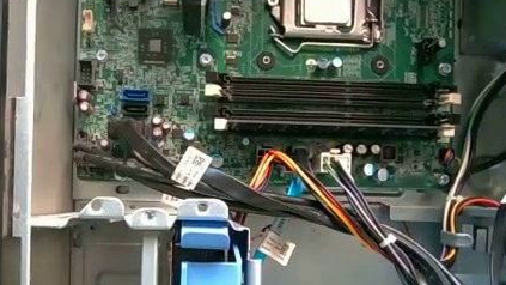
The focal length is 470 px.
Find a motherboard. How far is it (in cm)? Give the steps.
Pixel: (247, 31)
Endpoints: (79, 49), (453, 49)
Apparent size = 453 - 79 = 374 px
Real size ~ 24.3 cm
Depth = focal length * real size / apparent size = 470 * 24.3 / 374 = 30.5 cm
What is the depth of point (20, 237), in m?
0.15
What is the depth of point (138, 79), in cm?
29.9
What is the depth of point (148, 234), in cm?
16.4
